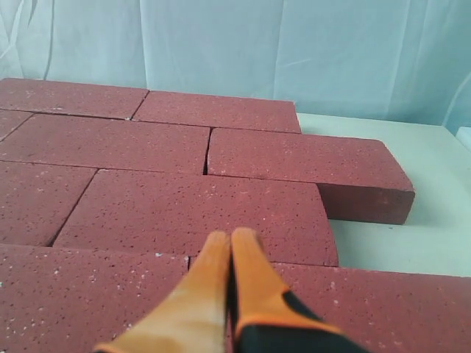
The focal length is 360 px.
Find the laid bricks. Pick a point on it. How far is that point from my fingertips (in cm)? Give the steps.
Where the fingertips would meet: at (232, 257), depth ≈ 12.0 cm
Laid bricks: at (199, 213), depth ≈ 34.0 cm
Ahead = object depth − fingertip depth = 34.0 − 12.0 = 22.0 cm
Right of the fingertips ≈ -3.3 cm
Down from the fingertips ≈ 1.7 cm
Distance = √(ahead² + right² + down²) = √(22.0² + (-3.3)² + 1.7²) = 22.3 cm
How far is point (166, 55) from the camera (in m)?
0.67
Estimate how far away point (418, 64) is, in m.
0.63
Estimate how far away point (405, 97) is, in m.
0.66
